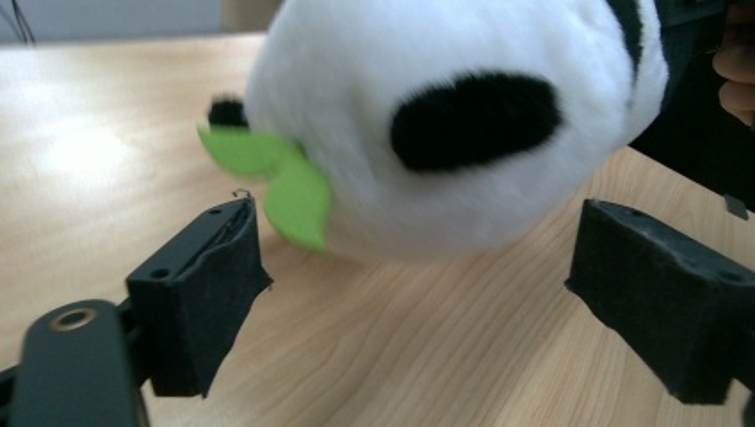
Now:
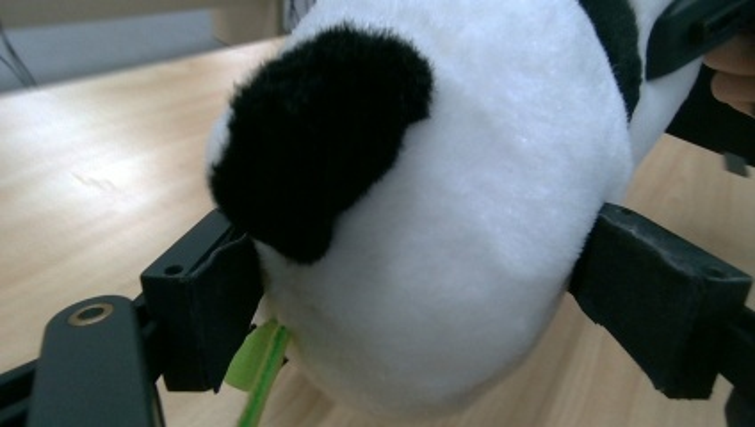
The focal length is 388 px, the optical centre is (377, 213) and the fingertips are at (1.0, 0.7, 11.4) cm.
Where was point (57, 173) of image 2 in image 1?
[94, 130]
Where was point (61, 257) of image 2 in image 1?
[98, 213]
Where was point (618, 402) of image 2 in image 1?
[644, 412]
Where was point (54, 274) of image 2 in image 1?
[87, 231]
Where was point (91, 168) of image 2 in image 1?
[130, 129]
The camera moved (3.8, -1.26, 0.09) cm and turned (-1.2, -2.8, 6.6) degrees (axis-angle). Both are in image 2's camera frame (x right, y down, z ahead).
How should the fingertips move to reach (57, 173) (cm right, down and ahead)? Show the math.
In image 1: (94, 130)
Lens distortion: small
Corrected for the turn = (94, 130) rotated by (1.2, 2.8, -6.6) degrees = (113, 156)
Shift in x = 113 - 57 = 56 px
Pixels from centre = 113 - 377 = -264 px
Depth = (focal length · move right - pixels from centre · move ahead) / shift = (388 · 3.8 - (-264) · 0.09) / 56 = (1474.4 - (-23.76)) / 56 = 1498.16 / 56 = 26.8 cm
Right of the camera ≈ -22.4 cm
Down from the camera ≈ -2.8 cm
From the fingertips = (right, down, depth) - fingertips = (-22.4, -2.8, 26.8) - (1.0, 0.7, 11.4) = (-23.4, -3.5, 15.4) cm
Would the fingertips close on that exact spot? no
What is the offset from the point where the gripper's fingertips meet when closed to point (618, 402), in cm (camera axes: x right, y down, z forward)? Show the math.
In image 1: (644, 412)
Lens distortion: small
Corrected for the turn = (644, 412) rotated by (1.2, 2.8, -6.6) degrees = (692, 375)
Shift in x = 692 - 618 = 74 px
Pixels from centre = 692 - 377 = 315 px
Depth = (focal length · move right - pixels from centre · move ahead) / shift = (388 · 3.8 - 315 · 0.09) / 74 = (1474.4 - 28.35) / 74 = 1446.05 / 74 = 19.5 cm
Right of the camera ≈ 12.3 cm
Down from the camera ≈ 9.6 cm
From the fingertips = (right, down, depth) - fingertips = (12.3, 9.6, 19.5) - (1.0, 0.7, 11.4) = (11.3, 8.9, 8.1) cm
Would the fingertips close on that exact spot? no
